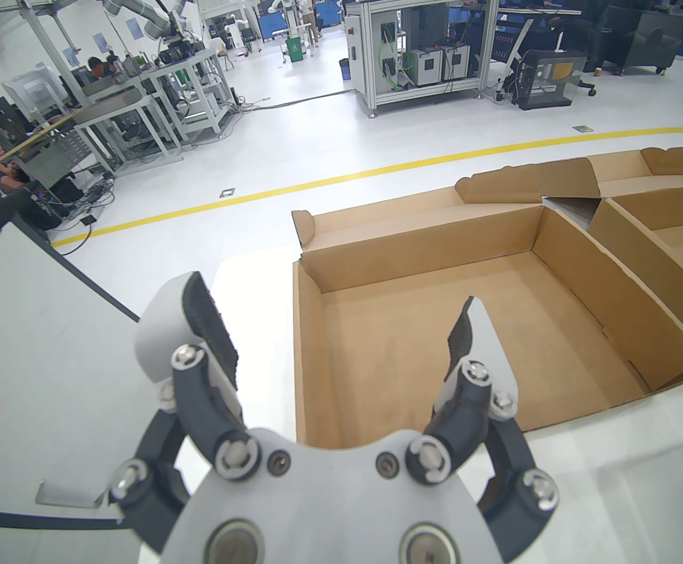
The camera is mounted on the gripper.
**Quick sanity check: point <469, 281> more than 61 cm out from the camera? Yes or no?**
no

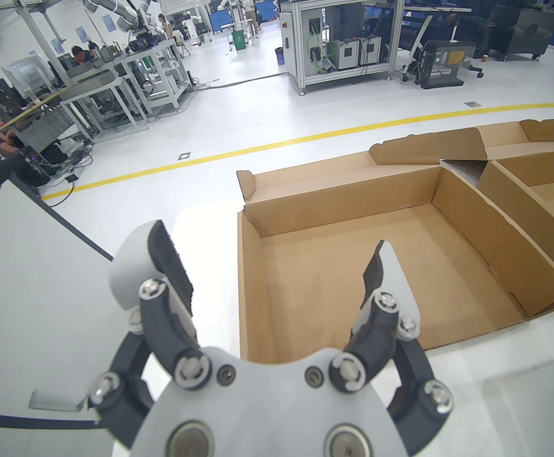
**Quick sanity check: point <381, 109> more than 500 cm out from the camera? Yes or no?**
no

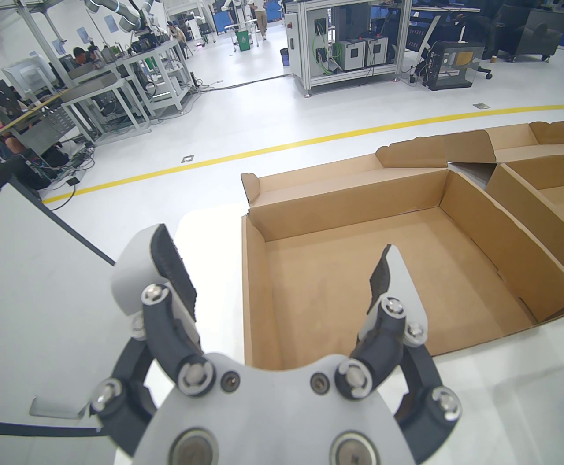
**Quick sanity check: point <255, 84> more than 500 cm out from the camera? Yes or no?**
no

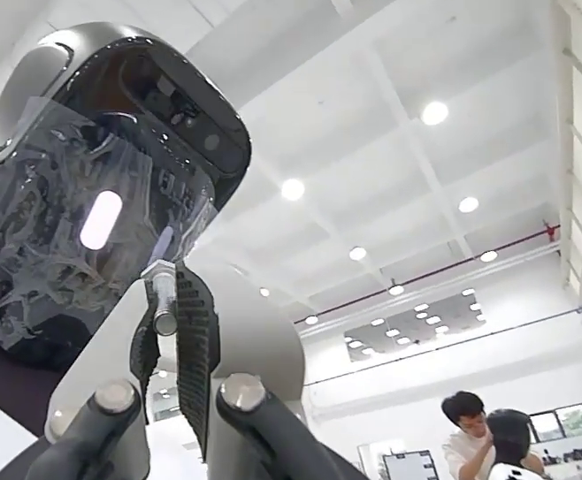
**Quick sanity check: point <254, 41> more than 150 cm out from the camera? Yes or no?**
yes

